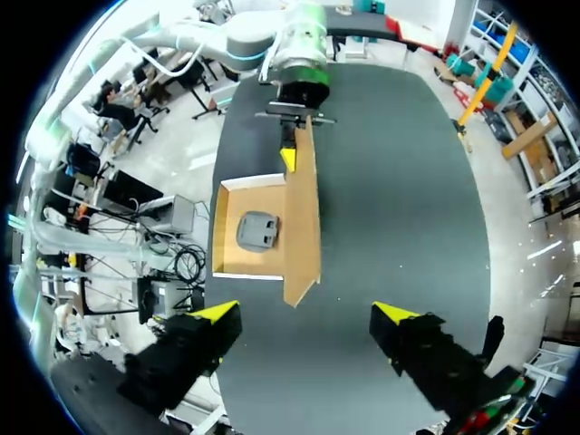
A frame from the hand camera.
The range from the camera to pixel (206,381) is 100.4cm.
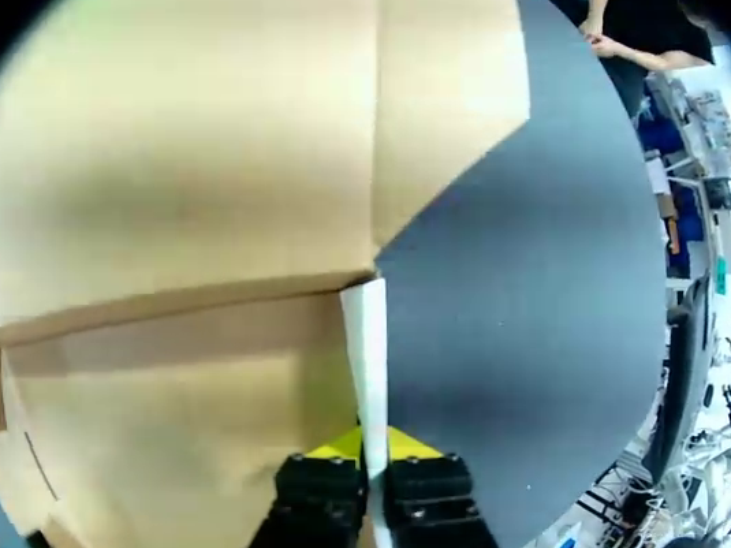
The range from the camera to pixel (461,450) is 11.3cm.
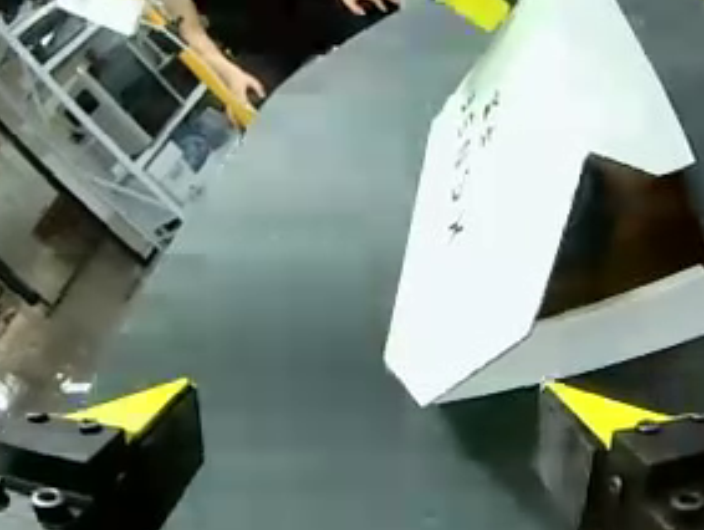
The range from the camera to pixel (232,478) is 30.6cm.
